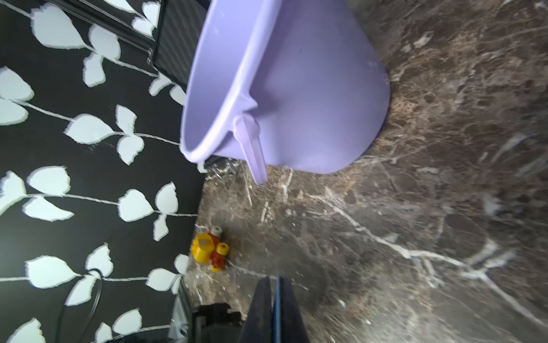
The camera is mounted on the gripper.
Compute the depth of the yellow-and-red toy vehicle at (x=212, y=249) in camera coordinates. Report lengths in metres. 0.45 metres
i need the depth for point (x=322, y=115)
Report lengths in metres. 0.17 metres
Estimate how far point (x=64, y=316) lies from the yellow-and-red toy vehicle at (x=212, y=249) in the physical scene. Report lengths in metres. 0.53 metres
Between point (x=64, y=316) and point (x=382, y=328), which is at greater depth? point (x=64, y=316)
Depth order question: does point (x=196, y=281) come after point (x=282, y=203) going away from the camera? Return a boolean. true
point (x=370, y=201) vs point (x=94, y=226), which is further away point (x=94, y=226)
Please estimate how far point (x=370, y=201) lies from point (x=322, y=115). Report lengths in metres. 0.11 metres
